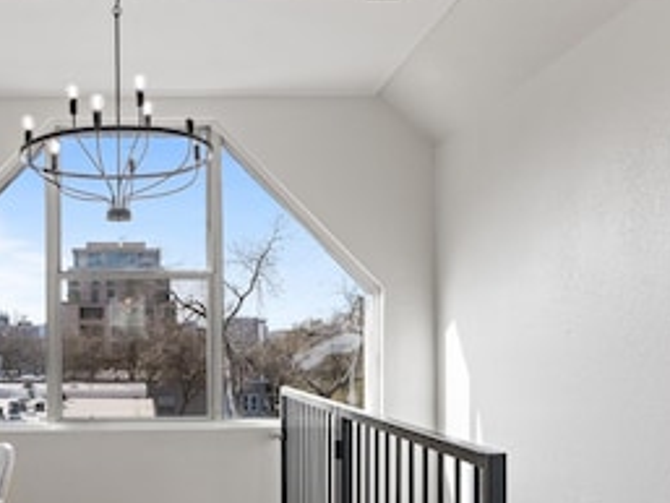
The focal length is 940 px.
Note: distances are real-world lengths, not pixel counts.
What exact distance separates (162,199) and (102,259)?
1.58ft

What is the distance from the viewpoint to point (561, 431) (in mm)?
3793

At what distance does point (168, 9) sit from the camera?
13.0 feet

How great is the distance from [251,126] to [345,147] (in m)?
0.54

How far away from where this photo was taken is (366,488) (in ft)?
10.4

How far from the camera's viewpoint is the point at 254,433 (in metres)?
5.17

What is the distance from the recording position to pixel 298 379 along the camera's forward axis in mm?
5433

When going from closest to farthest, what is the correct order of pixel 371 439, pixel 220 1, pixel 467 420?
1. pixel 371 439
2. pixel 220 1
3. pixel 467 420

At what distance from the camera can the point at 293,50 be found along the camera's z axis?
15.2 ft

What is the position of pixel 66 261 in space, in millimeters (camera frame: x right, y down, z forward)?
(-1519, 51, 5194)

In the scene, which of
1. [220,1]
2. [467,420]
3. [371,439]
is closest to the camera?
[371,439]

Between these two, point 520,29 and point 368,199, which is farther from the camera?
point 368,199

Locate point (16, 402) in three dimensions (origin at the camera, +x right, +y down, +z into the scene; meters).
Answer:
(-1.80, 0.85, 5.09)

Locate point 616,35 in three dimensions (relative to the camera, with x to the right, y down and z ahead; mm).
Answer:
(933, -725, 3548)

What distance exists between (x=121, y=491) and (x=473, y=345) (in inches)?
79.8

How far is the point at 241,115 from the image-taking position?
5.31m

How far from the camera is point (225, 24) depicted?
4216 mm

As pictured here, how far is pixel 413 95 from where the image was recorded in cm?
514

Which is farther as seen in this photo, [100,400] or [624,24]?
[100,400]

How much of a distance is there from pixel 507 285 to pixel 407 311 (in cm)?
103

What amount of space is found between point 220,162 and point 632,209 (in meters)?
2.60

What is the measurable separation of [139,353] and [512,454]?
7.03ft

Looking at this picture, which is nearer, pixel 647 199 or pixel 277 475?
pixel 647 199
